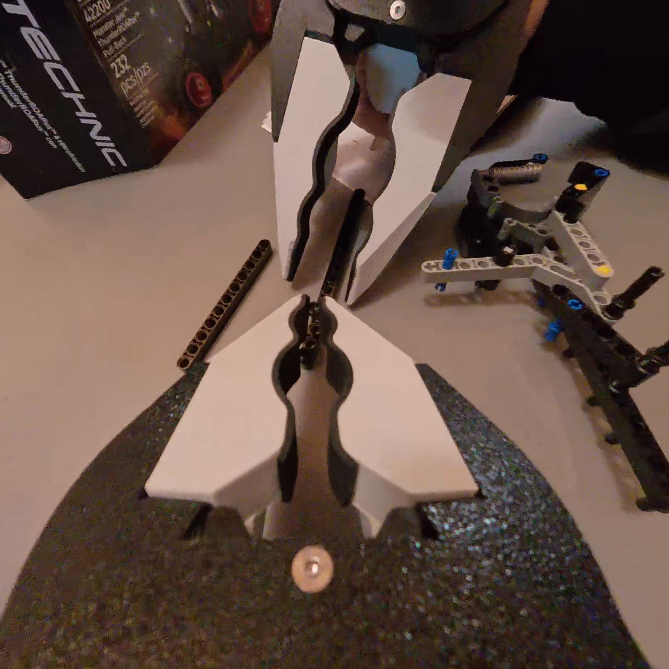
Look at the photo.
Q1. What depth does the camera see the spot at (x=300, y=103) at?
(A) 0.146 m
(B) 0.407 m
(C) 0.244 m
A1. (A)

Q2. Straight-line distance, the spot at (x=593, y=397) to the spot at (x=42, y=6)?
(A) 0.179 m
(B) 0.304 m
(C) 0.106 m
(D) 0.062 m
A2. (B)

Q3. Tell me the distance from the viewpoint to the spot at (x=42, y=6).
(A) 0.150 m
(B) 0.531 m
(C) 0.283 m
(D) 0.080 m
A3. (A)

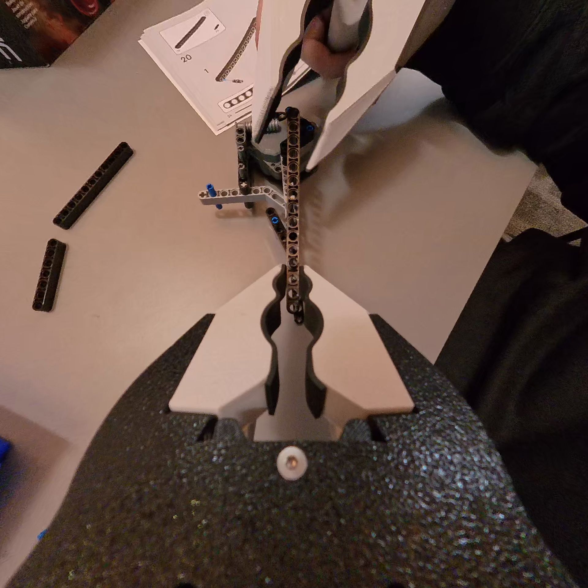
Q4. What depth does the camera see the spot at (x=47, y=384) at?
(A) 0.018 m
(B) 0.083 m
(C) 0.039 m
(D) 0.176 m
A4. (D)

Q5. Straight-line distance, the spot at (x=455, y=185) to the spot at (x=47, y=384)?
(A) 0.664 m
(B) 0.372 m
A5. (B)

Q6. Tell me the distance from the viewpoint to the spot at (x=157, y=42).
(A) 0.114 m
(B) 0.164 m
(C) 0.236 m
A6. (C)

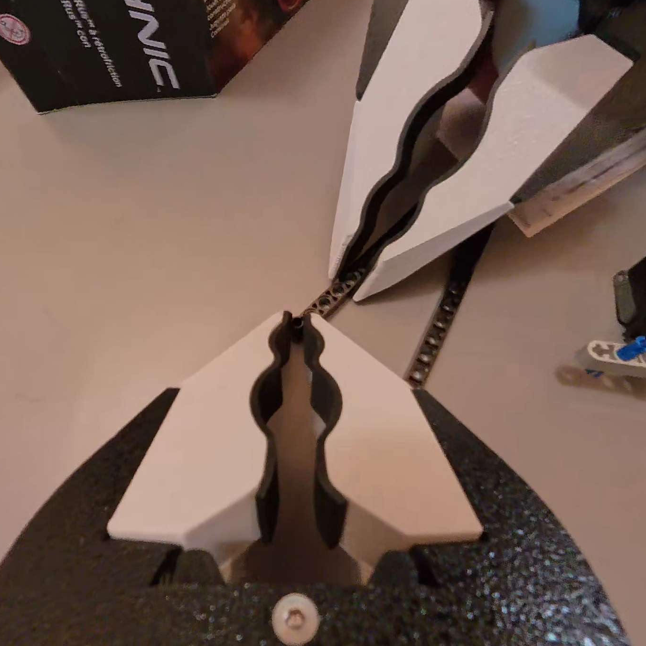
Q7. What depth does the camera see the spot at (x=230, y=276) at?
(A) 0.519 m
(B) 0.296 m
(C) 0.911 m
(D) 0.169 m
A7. (D)

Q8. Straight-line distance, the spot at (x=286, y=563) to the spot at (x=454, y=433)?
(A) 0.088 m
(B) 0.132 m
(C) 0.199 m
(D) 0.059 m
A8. (A)

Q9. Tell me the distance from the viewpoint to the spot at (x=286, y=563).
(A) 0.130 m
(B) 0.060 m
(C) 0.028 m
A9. (A)

